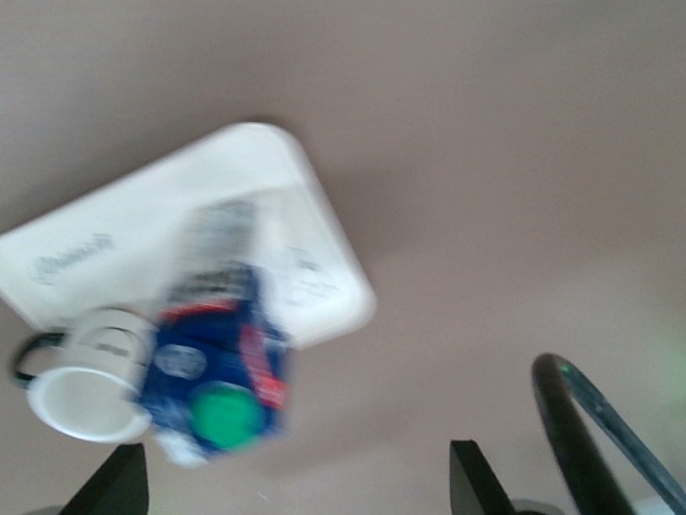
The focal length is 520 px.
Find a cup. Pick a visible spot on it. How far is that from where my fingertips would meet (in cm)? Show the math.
Where the fingertips would meet: pixel (298, 449), depth ≈ 16.4 cm
Cup: pixel (82, 396), depth ≈ 47.2 cm
Forward = object depth - fingertip depth = 47.2 - 16.4 = 30.8 cm
Right of the fingertips ≈ -22.0 cm
Down from the fingertips ≈ 6.4 cm
Straight-line distance = √(forward² + right² + down²) = √(30.8² + (-22.0)² + 6.4²) = 38.4 cm
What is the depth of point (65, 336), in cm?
50.4
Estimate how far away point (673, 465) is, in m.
0.679
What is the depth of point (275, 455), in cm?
64.1
